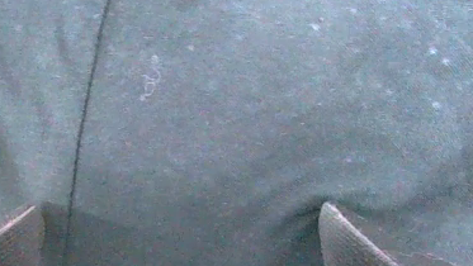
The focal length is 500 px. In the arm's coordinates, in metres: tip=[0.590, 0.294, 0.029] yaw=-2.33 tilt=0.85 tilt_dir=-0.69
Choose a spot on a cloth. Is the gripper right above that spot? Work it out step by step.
Cloth: pixel (184, 44)
Spot straight below the gripper: (178, 212)
Offset right in the picture: about 0.003 m
Offset up in the picture: about 0.051 m
Picture right, in the arm's axes = (cos(yaw), sin(yaw)) = (cos(-2.33), sin(-2.33)) = (-0.688, -0.725)
Picture up, in the arm's axes = (-sin(yaw), cos(yaw)) = (0.725, -0.688)
Move = offset right * picture right + offset up * picture up = 0.003 * (-0.688, -0.725) + 0.051 * (0.725, -0.688) = (0.035, -0.037) m
Goal = tip + move = (0.590, 0.294) + (0.035, -0.037) = (0.625, 0.257) m
Length of the move = sqrt(0.035^2 + (-0.037)^2) = 0.051 m
Lined up (within 0.02 m)? 0.051 >= 0.02, so no
